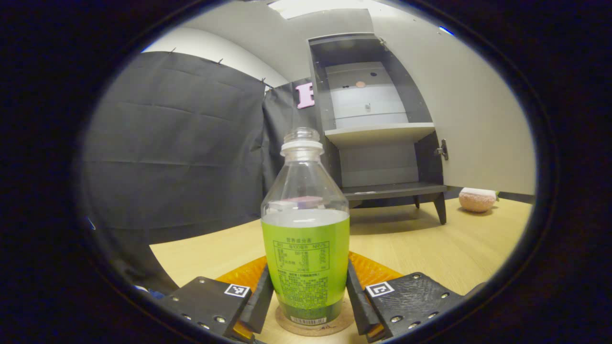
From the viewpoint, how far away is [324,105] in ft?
1.648

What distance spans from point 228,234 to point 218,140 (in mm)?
747

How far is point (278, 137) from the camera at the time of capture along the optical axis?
1165 mm

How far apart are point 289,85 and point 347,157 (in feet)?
3.914

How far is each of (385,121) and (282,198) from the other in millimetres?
717

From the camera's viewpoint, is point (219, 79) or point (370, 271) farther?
point (219, 79)

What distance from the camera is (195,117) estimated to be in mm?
748

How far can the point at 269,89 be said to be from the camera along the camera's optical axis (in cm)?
142.3

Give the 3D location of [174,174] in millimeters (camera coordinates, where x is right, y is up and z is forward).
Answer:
(-741, -1, 625)

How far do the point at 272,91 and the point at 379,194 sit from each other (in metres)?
1.573

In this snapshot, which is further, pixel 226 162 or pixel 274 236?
pixel 226 162

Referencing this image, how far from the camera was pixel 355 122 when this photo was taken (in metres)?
0.665

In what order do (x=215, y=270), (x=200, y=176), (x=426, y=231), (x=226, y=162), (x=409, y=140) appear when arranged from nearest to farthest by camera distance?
1. (x=215, y=270)
2. (x=426, y=231)
3. (x=409, y=140)
4. (x=200, y=176)
5. (x=226, y=162)

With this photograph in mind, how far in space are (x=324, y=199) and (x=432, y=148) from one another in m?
0.511

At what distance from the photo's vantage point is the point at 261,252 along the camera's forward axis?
0.328 meters

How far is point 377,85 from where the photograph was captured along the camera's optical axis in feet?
2.065

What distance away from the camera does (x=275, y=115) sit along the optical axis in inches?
48.74

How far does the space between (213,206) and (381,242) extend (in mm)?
918

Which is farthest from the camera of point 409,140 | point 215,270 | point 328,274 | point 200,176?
point 200,176

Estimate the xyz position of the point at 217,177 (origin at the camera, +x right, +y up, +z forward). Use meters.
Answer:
(-0.568, -0.030, 0.874)

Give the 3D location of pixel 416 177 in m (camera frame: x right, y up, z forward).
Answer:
(0.494, -0.016, 0.553)

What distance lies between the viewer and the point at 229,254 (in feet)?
0.983

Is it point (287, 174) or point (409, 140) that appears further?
point (409, 140)
